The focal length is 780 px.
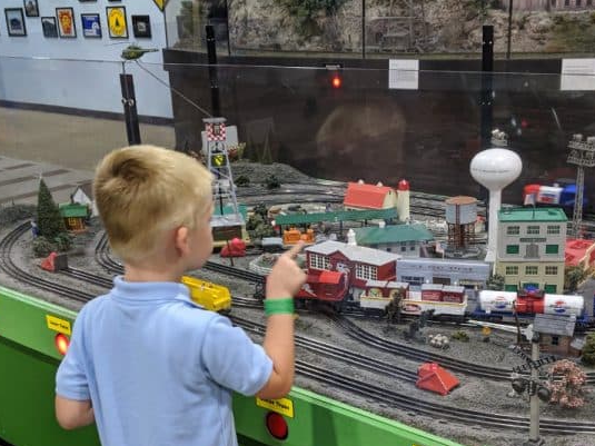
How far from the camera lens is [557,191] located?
2178mm

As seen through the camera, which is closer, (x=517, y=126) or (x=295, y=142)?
(x=517, y=126)

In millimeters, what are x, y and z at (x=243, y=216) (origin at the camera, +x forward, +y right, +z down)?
(2492, -172, -20)

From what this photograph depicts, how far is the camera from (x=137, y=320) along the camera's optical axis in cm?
137

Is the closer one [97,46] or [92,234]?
[92,234]

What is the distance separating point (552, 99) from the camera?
203 centimetres

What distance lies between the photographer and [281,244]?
2337 mm

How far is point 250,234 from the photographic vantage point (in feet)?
7.86

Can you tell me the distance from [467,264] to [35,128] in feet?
5.76

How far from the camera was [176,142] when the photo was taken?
2580 millimetres

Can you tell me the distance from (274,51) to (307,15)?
1.09 feet

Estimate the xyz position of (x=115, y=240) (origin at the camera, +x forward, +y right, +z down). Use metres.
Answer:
(1.35, -0.31, 0.03)

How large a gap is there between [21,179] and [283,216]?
42.5 inches

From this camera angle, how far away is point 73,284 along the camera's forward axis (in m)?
2.40

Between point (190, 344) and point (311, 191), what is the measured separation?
1410mm

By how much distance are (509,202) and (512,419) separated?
2.84ft

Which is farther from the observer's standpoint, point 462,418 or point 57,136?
point 57,136

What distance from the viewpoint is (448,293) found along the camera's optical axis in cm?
183

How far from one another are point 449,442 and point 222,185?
4.31ft

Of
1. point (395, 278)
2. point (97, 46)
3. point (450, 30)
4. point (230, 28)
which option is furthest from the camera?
point (97, 46)

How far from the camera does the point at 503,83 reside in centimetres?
211

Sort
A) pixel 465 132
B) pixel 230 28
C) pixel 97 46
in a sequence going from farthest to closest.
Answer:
pixel 97 46, pixel 230 28, pixel 465 132

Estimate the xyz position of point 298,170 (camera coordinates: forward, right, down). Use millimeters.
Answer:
(2797, 5, -186)
